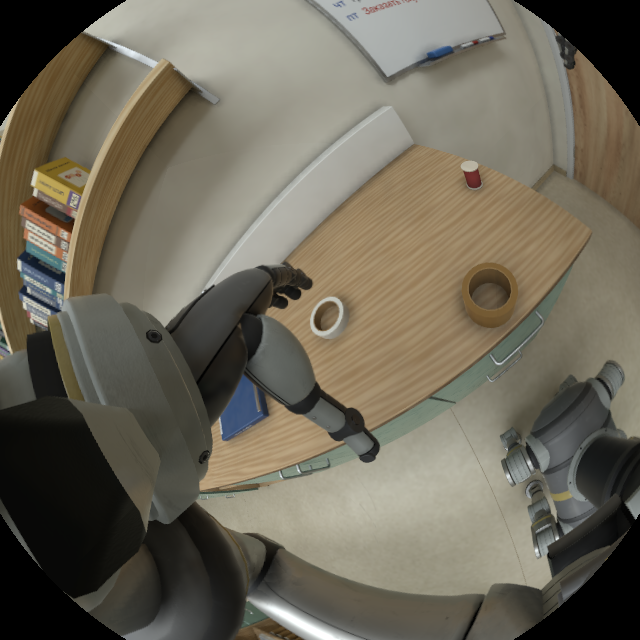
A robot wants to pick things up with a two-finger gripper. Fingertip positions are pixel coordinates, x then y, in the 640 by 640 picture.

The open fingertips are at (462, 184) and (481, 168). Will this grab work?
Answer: Yes

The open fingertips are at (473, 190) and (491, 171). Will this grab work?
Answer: No

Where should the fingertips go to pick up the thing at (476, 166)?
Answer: [[460, 177], [484, 174]]

